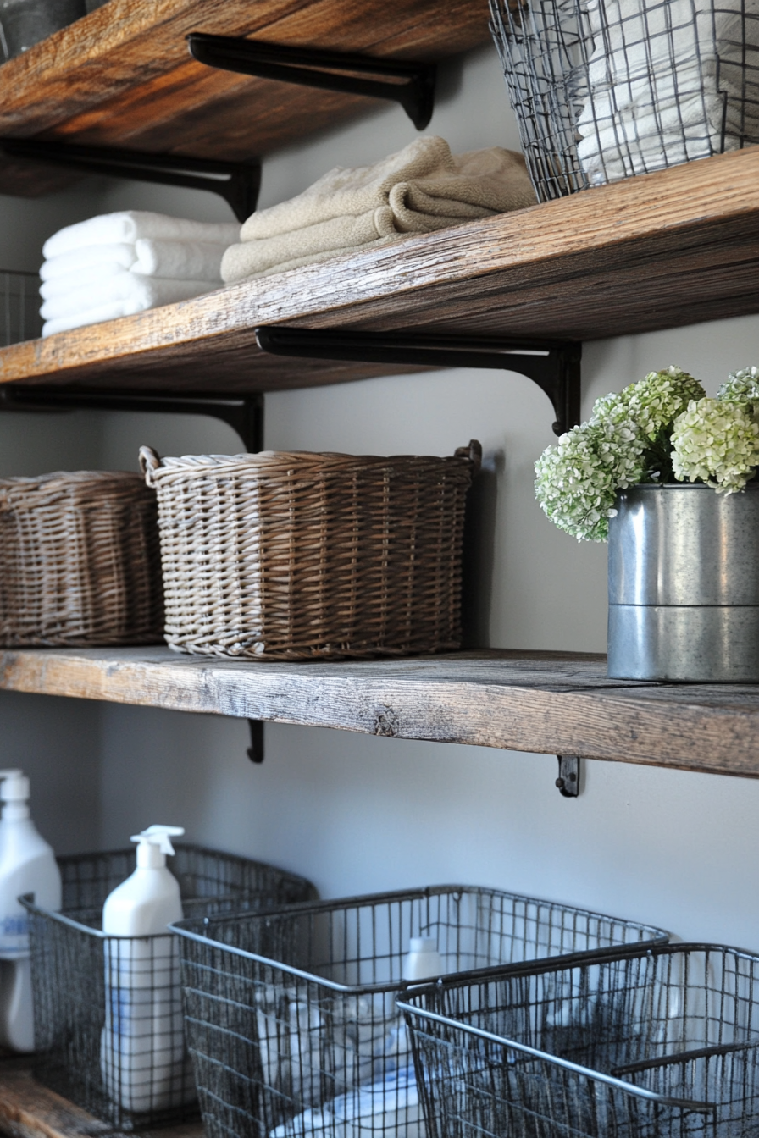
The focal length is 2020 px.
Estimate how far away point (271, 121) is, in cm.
226.3
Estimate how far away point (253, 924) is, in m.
2.065
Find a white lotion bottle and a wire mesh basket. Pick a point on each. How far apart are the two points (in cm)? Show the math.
White lotion bottle: at (143, 985), depth ~ 214.8 cm
Wire mesh basket: at (130, 983), depth ~ 212.8 cm
Difference in the image plane ~ 1.3 cm
Depth difference = 214.8 - 212.8 = 2.0 cm
Distance = sqrt(difference in the image plane**2 + depth difference**2) = sqrt(1.3**2 + 2.0**2) = 2.4 cm
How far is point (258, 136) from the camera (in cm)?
231.9
